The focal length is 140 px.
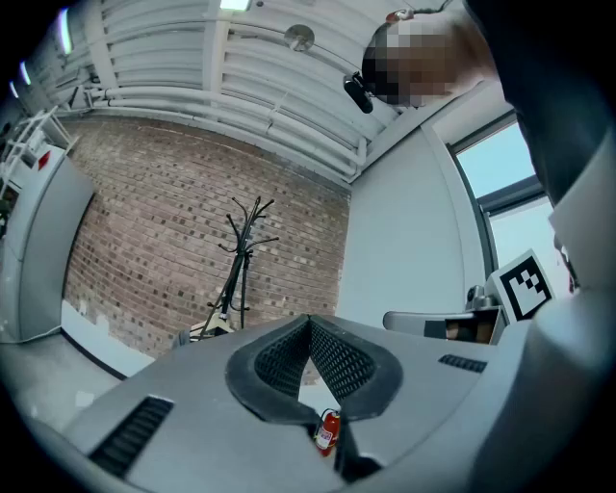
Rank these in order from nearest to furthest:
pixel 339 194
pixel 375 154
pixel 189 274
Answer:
pixel 189 274 < pixel 375 154 < pixel 339 194

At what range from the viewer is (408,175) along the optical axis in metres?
1.06

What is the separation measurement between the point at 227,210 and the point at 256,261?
49.4 centimetres

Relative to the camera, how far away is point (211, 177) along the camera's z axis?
3.585 ft

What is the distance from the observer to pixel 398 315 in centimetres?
14.2

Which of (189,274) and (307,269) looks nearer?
(189,274)

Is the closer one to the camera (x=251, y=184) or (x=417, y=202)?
(x=417, y=202)

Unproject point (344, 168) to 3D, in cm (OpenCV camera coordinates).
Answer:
(38.5, -80.9, 139.6)

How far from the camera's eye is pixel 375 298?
3.364 feet

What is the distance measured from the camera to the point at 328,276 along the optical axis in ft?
4.50

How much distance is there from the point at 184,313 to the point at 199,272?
326mm

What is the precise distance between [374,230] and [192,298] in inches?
62.71

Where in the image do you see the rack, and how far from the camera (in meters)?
[243, 252], 0.802 meters

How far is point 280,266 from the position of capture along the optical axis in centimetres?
120.0

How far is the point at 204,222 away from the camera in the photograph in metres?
1.01

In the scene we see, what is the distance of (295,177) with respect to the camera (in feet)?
4.82

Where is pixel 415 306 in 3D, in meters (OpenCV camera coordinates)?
(0.675, 0.386, 0.746)

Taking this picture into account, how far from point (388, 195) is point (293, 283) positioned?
1.19 metres
